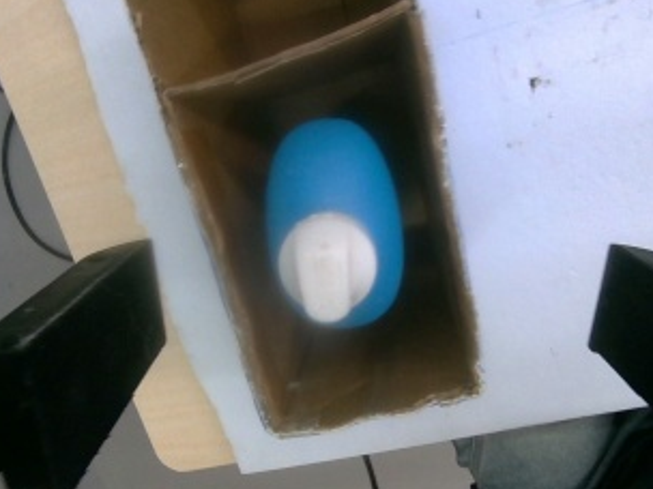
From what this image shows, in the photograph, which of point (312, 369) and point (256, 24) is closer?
point (312, 369)

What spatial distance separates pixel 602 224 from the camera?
325 mm

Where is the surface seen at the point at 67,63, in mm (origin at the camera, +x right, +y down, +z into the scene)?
(-199, -140, 357)

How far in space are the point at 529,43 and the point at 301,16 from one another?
0.501ft

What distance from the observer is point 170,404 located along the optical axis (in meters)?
0.42

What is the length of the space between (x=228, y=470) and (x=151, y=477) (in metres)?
0.27

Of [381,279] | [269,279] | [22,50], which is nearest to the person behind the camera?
[381,279]

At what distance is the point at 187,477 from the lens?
1.45m

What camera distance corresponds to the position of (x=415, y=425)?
384 millimetres

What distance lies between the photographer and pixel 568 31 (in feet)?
0.97

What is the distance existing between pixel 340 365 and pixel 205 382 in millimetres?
193

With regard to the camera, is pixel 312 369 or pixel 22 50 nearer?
pixel 312 369

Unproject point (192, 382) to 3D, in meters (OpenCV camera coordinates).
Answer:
(-0.117, 0.121, 0.408)

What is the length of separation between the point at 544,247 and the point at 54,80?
39.3 cm

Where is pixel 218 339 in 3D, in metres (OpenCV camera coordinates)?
(-0.090, 0.079, 0.387)

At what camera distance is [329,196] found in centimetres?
16.5

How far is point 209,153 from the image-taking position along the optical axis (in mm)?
199

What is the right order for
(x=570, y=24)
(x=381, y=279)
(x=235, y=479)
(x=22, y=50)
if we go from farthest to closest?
(x=235, y=479) → (x=22, y=50) → (x=570, y=24) → (x=381, y=279)

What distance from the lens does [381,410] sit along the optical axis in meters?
0.20

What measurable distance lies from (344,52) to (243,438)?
13.34 inches

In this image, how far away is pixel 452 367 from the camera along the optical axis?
0.21 m

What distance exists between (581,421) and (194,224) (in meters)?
0.43
